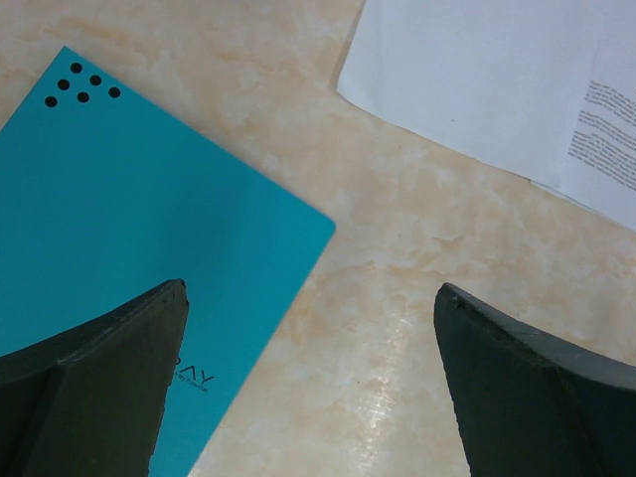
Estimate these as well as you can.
Operator: How far is point (160, 448) from where the picture was taken?
a. 21.7cm
b. 30.5cm
c. 15.4cm
Robot: b. 30.5cm
Operator: Is point (546, 250) nearer the camera than point (103, 151) is?
a. Yes
b. No
Robot: b. No
Operator: Check: point (272, 32) nearer than 20cm to camera?
a. No
b. Yes
Robot: a. No
Operator: Check whether the distance from the camera to point (201, 47) is below 18cm.
a. No
b. Yes
Robot: a. No
Operator: What's the camera's distance to point (223, 301)?
a. 16.4cm
b. 8.5cm
c. 61.7cm
d. 31.8cm
Robot: d. 31.8cm
